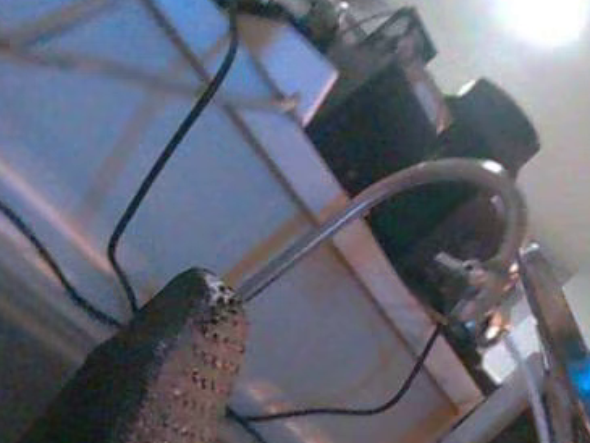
Find the real distance, not the image one, between the point at (450, 120) and the point at (217, 422). No need to be exact.
0.68 m
How far is the point at (215, 409) from where the picture was taken? No need to be exact.
0.09 m
How far does the point at (46, 338) sit from the point at (18, 107)? No need to be exact.
0.16 m
Report the point-to-point distance between the point at (243, 138) and the point at (215, 409). No need to be exact.
0.48 m
